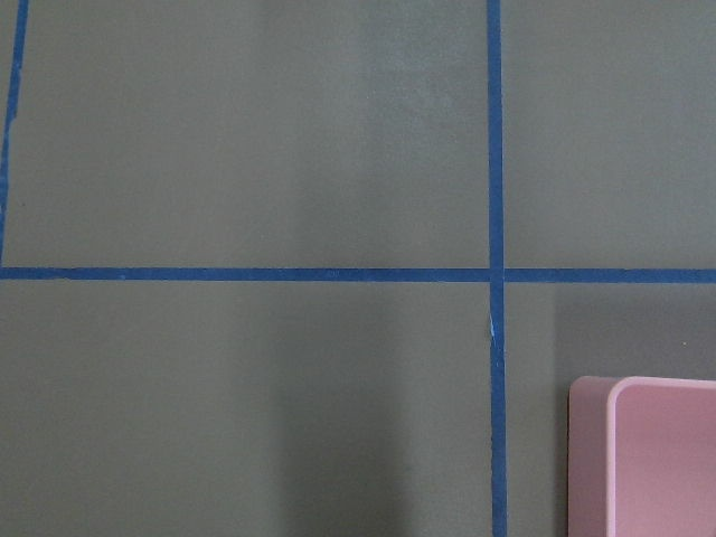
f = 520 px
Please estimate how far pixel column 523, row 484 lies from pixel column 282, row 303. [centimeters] 21.5
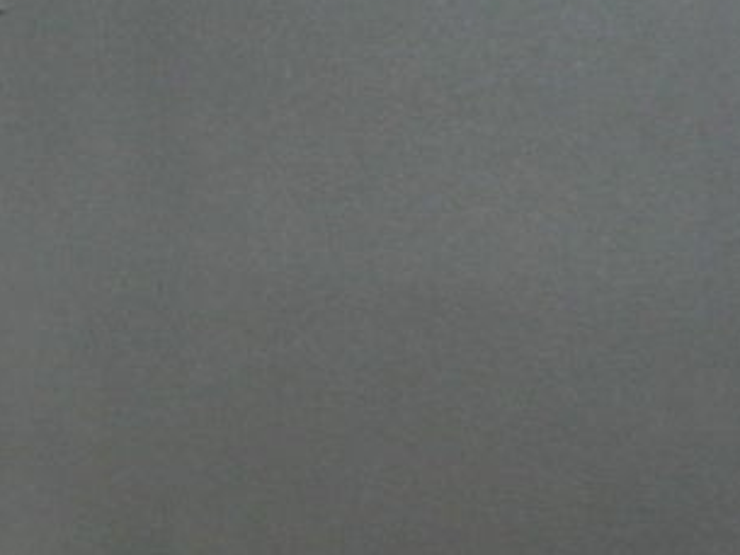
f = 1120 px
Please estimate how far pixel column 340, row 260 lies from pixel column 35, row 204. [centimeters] 5.3
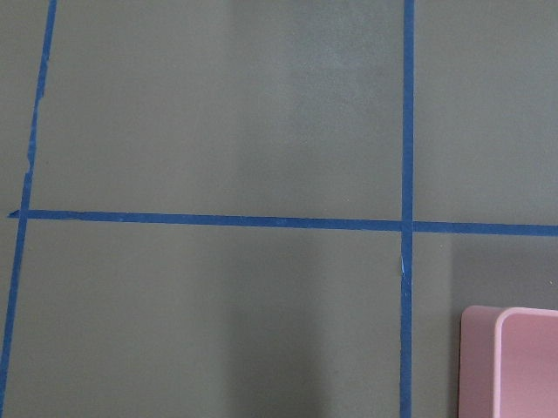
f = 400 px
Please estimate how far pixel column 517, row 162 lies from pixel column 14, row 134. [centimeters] 52.7
